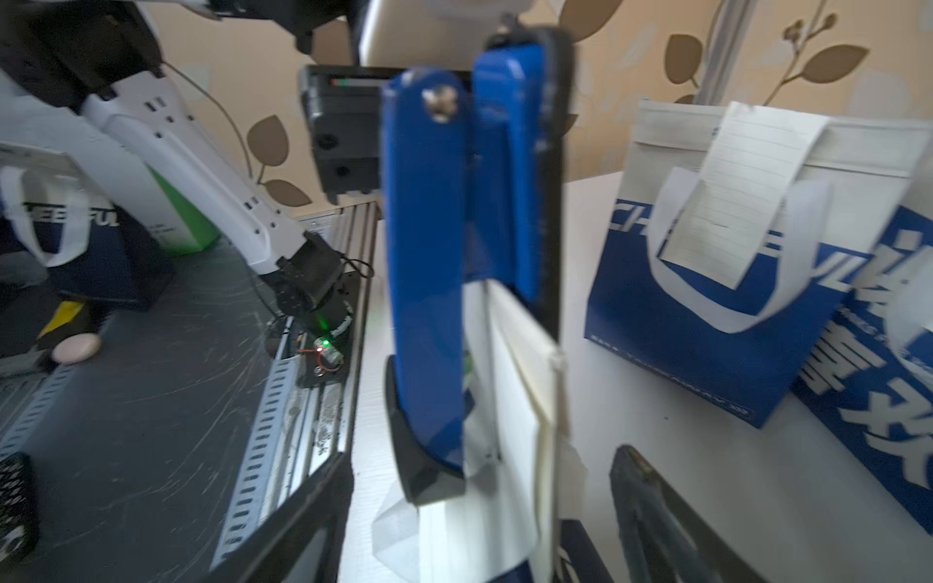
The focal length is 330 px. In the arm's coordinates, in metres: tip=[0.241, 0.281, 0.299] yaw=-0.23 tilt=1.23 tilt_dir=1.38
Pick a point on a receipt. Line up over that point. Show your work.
Receipt: pixel (747, 195)
Spot straight below the gripper: (509, 573)
Offset right in the picture ≈ 0.231 m
Offset up in the picture ≈ 0.227 m
Picture right, in the arm's axes = (cos(yaw), sin(yaw)) = (cos(-0.23), sin(-0.23)) = (0.974, -0.228)
Picture up, in the arm's axes = (-sin(yaw), cos(yaw)) = (0.228, 0.974)
Move = offset right * picture right + offset up * picture up = 0.231 * (0.974, -0.228) + 0.227 * (0.228, 0.974) = (0.277, 0.168) m
New position = tip + move = (0.241, 0.281) + (0.277, 0.168) = (0.518, 0.449) m
Length of the move = sqrt(0.277^2 + 0.168^2) = 0.324 m
Lined up to begin with (within 0.02 m)? 0.324 >= 0.02, so no
